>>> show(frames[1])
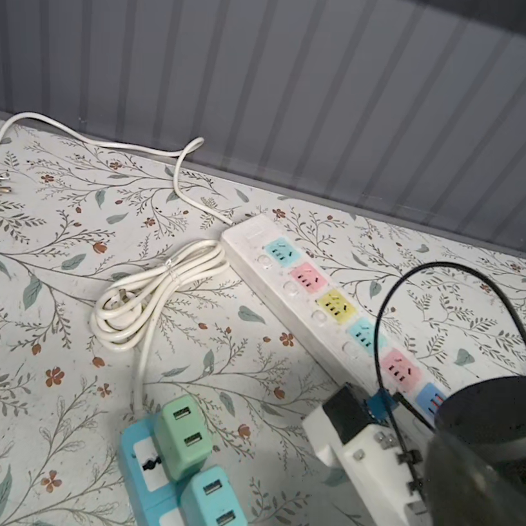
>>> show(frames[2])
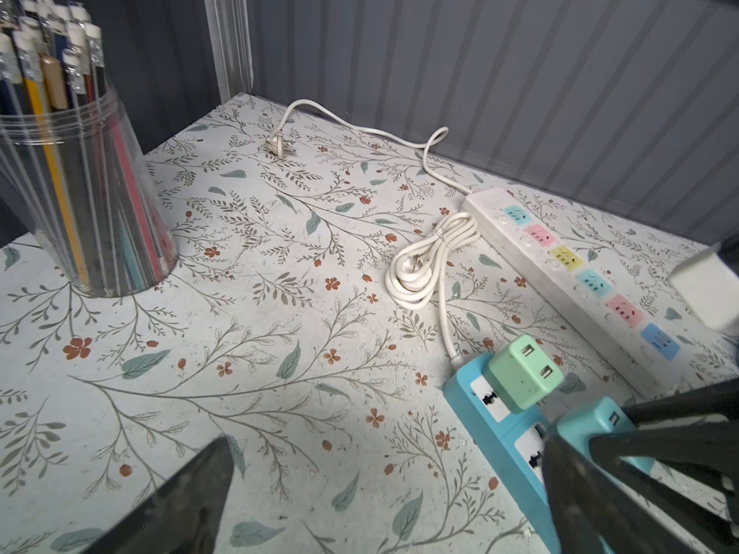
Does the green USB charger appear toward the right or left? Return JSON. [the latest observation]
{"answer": "right"}

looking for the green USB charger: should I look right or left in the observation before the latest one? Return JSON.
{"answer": "left"}

